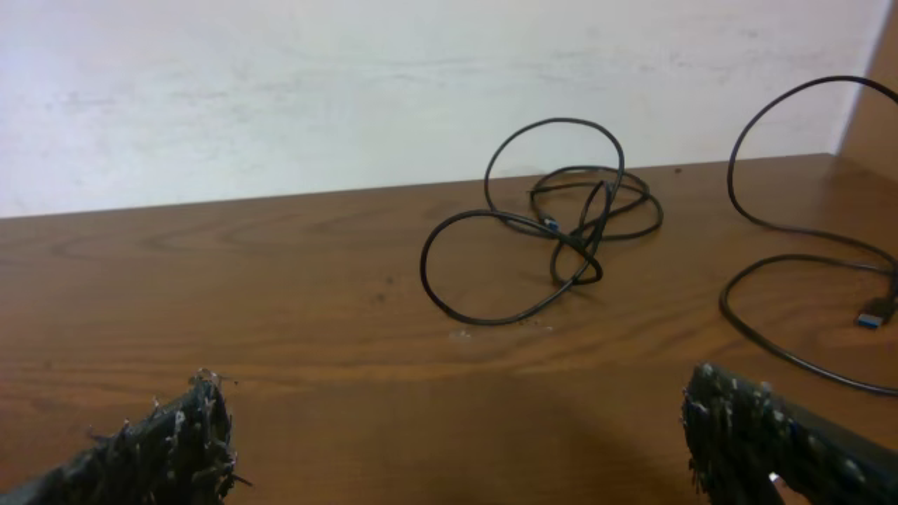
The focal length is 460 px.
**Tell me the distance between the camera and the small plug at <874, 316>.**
The depth of the small plug at <874, 316> is 33.7 cm.

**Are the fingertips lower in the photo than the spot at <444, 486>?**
No.

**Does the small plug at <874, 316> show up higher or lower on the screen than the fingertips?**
The small plug at <874, 316> is higher in the picture.

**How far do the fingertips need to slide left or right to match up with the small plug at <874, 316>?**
To line the gripper up with the small plug at <874, 316>, it needs to move 32.0 cm right.

